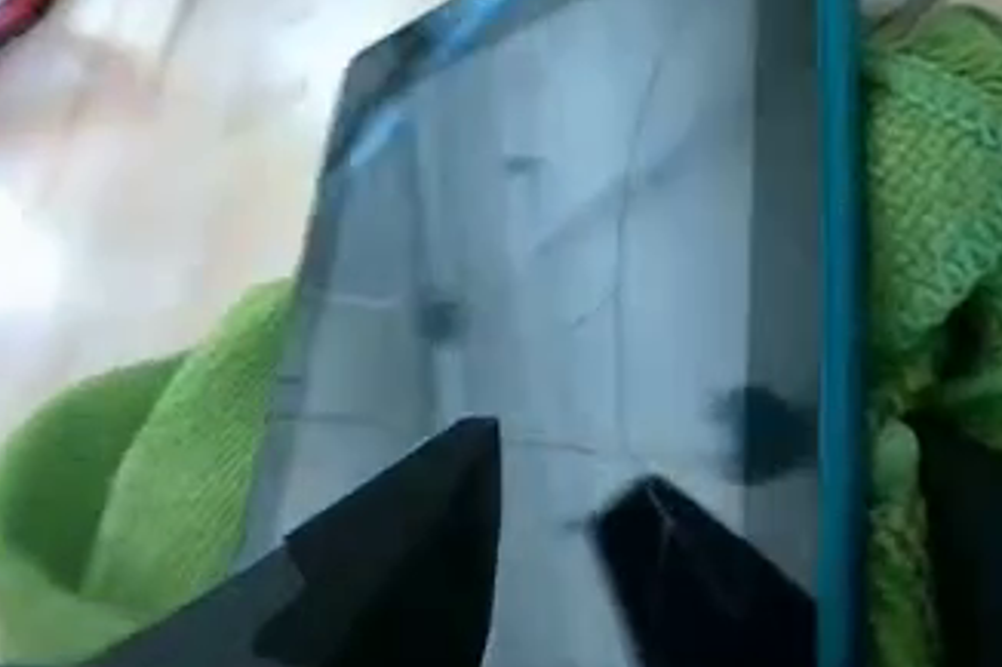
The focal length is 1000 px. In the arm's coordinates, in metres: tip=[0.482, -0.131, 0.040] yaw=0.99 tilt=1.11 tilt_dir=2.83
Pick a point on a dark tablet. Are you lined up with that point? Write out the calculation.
Dark tablet: pixel (570, 308)
Spot straight below the gripper: (697, 461)
Offset right in the image ≈ -0.013 m
Offset up in the image ≈ 0.022 m
Image right, in the arm's axes = (cos(yaw), sin(yaw)) = (cos(0.99), sin(0.99)) = (0.549, 0.836)
Image up, in the arm's axes = (-sin(yaw), cos(yaw)) = (-0.836, 0.549)
Move = offset right × image right + offset up × image up = -0.013 × (0.549, 0.836) + 0.022 × (-0.836, 0.549) = (-0.026, 0.001) m
New position = tip + move = (0.482, -0.131) + (-0.026, 0.001) = (0.456, -0.130) m
Distance to move = √((-0.026)² + 0.001²) = 0.026 m
Lined up (within 0.02 m)? 0.026 ≥ 0.02, so no
